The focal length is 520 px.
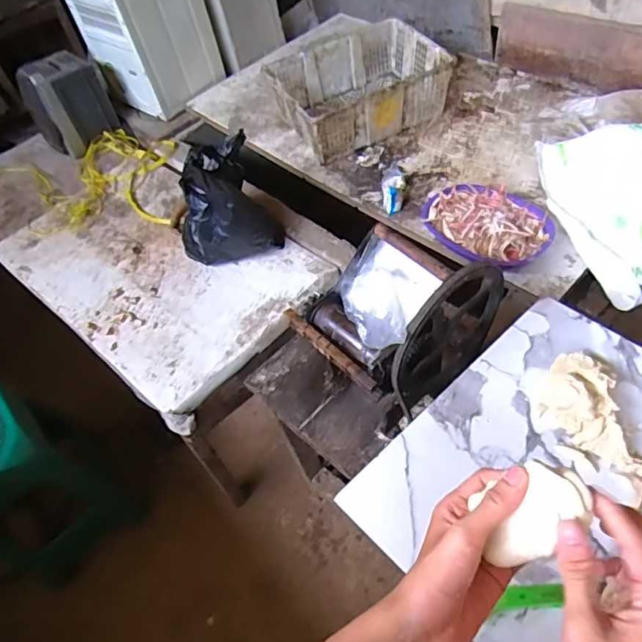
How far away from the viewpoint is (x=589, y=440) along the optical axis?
691 millimetres

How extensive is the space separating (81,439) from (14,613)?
0.50 meters

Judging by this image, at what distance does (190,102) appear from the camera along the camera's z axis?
189.4 centimetres

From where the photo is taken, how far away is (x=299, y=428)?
1.06m

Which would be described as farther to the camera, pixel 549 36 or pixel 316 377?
pixel 549 36

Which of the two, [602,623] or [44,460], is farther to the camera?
[44,460]

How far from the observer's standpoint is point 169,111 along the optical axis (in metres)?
1.87

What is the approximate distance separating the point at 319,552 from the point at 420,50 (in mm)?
1512

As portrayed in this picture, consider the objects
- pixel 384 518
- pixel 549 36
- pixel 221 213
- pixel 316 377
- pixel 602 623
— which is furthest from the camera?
pixel 549 36

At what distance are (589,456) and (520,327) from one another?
0.779 feet

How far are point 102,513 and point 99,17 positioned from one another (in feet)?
5.17

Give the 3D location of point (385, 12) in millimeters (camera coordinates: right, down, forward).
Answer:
(243, -1143, 1986)

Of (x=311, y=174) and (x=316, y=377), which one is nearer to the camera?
(x=316, y=377)

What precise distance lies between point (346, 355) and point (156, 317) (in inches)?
25.58

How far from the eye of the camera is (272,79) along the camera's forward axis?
159.9 cm

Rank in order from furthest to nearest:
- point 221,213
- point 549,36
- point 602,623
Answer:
point 549,36 > point 221,213 > point 602,623

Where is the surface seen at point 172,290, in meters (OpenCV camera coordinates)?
(-0.382, -0.077, 1.384)

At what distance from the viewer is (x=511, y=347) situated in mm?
824

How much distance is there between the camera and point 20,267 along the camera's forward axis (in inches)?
60.36

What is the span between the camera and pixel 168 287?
4.572 feet

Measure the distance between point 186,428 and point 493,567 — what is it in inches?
36.54

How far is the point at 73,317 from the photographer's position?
1370 millimetres

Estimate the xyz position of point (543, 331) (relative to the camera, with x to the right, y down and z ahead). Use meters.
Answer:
(0.362, 0.017, 0.829)
